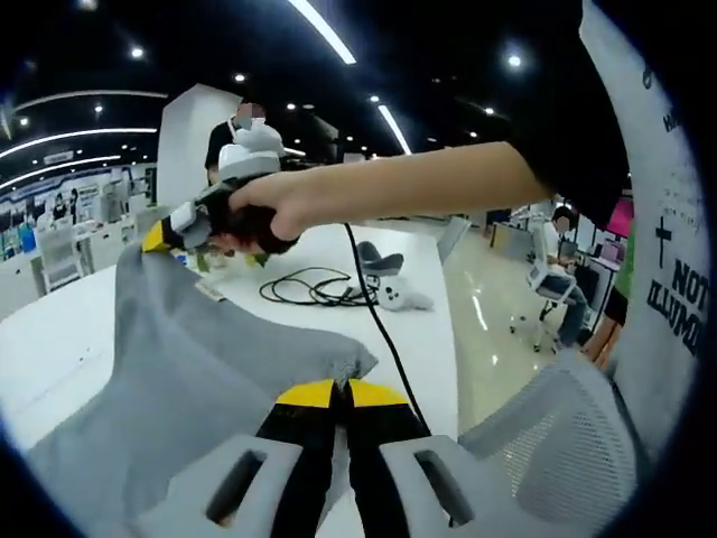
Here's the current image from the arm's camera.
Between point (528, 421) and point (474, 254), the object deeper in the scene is point (474, 254).
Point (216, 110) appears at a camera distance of 241.6 centimeters.
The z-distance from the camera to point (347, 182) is 19.2 centimeters.
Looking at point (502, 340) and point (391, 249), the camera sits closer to point (391, 249).
